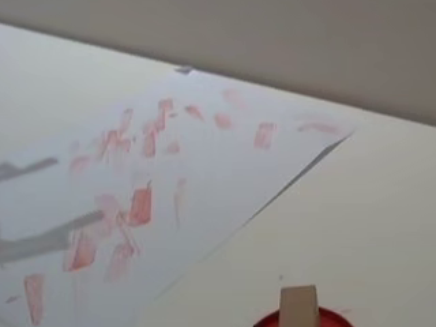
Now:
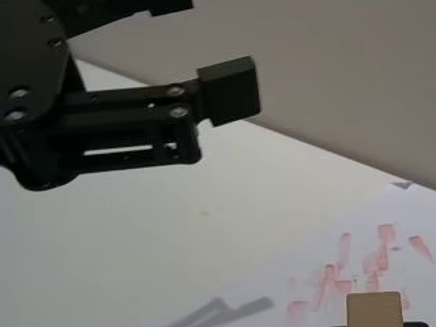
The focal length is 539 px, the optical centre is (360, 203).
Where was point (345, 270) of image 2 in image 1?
[126, 133]
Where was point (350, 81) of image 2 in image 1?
out of view
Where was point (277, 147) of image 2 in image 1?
[66, 51]
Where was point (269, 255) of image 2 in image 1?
[56, 129]
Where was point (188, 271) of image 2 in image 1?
out of view
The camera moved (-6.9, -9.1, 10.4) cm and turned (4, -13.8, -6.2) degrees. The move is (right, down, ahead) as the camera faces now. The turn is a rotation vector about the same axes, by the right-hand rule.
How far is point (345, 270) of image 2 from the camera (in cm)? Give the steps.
Same point in image 1: (126, 133)
Lens distortion: small
With the camera's turn undone = (126, 133) rotated by (-4, 13.8, 6.2) degrees = (275, 158)
Shift in y = 158 - 270 = -112 px
Pixels from centre = 158 - 203 = -45 px
Depth = (focal length * move down - pixels from centre * move ahead) / shift = (539 * (-9.1) - (-45) * 10.4) / (-112) = (-4904.9 - (-468)) / (-112) = -4436.9 / (-112) = 39.6 cm
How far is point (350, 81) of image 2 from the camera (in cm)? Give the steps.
Same point in image 1: out of view, so can't triangulate
Estimated depth ≈ 48.6 cm
